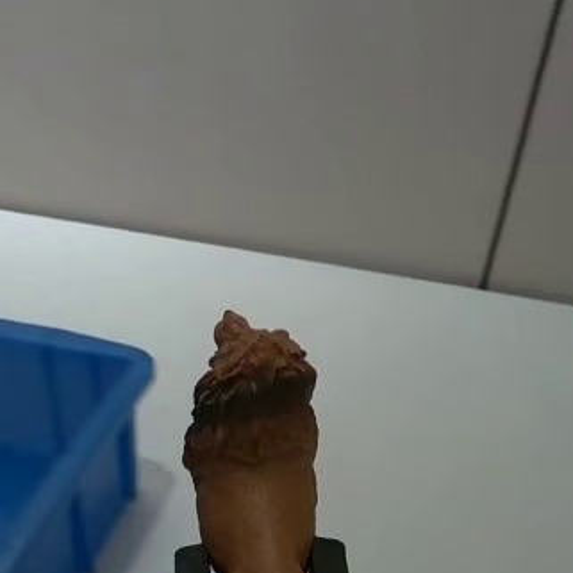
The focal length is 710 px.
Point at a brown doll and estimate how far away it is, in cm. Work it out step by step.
Pixel: (252, 466)
Edges: (198, 509), (315, 511)
Span in pixels = sqrt((315 - 198)**2 + (511 - 509)**2) = 117 px
Physical span ~ 2.8 cm
Distance from the camera = focal length * physical span / span in pixels = 710 * 2.8 / 117 = 17.0 cm
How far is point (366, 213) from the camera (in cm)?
52.7
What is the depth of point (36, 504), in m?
0.24
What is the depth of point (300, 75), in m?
0.48
